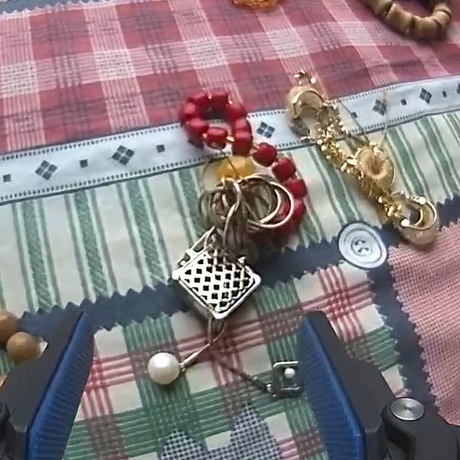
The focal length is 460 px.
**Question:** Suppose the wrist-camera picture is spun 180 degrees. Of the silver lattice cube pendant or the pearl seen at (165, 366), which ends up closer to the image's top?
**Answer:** the pearl

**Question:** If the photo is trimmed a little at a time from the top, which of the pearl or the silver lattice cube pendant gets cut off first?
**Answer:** the silver lattice cube pendant

